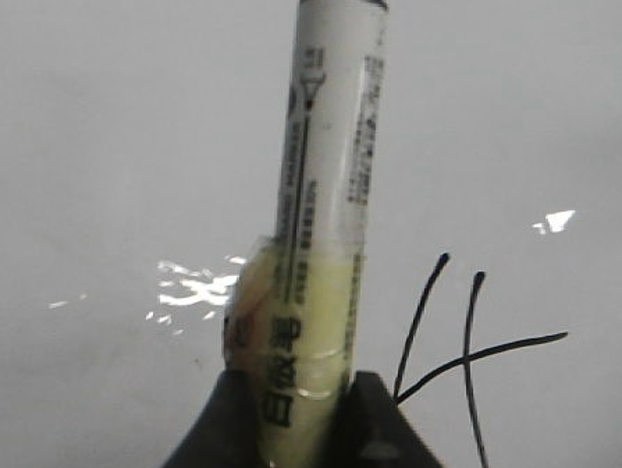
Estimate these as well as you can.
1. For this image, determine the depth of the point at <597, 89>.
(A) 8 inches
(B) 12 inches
(B) 12 inches
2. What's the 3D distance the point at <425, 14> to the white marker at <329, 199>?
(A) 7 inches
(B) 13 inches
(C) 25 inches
(A) 7 inches
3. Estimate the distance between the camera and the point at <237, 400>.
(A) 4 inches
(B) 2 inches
(A) 4 inches
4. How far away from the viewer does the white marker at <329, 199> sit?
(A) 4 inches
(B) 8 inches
(A) 4 inches
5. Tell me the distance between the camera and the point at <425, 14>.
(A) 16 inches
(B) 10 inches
(B) 10 inches
